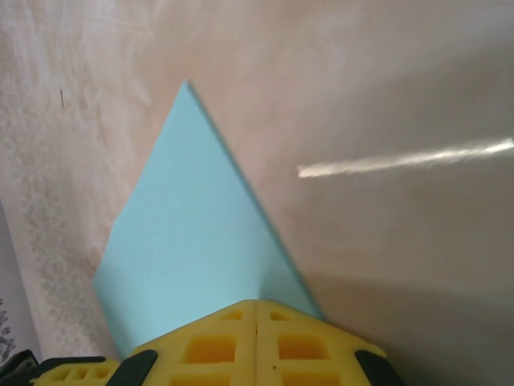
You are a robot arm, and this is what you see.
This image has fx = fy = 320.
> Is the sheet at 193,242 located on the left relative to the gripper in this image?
Yep
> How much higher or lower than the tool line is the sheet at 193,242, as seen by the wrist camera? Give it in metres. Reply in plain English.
Looks like 0.006 metres up.
